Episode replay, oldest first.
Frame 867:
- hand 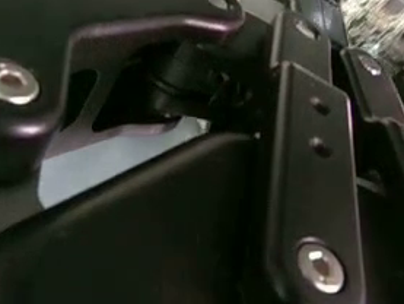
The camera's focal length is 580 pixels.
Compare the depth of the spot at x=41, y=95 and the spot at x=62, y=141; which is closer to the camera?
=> the spot at x=41, y=95
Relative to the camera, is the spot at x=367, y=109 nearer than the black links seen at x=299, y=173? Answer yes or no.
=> no
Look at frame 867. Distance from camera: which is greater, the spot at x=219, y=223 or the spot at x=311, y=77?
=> the spot at x=311, y=77
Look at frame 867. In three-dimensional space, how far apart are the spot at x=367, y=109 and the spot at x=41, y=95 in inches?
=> 3 inches
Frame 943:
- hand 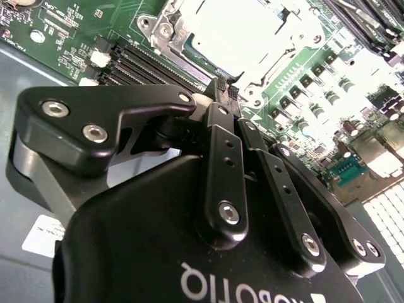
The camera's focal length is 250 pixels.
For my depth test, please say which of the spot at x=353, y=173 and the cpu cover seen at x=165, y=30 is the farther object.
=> the spot at x=353, y=173
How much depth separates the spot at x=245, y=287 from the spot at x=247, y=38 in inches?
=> 3 inches
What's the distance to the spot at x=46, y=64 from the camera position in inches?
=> 7 inches
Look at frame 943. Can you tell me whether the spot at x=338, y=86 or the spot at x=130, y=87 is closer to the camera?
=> the spot at x=130, y=87
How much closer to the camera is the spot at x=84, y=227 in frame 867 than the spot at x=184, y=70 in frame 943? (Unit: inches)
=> 4 inches
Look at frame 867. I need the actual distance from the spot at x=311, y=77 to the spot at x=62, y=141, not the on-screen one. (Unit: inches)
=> 2 inches
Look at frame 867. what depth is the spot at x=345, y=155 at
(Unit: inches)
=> 4 inches
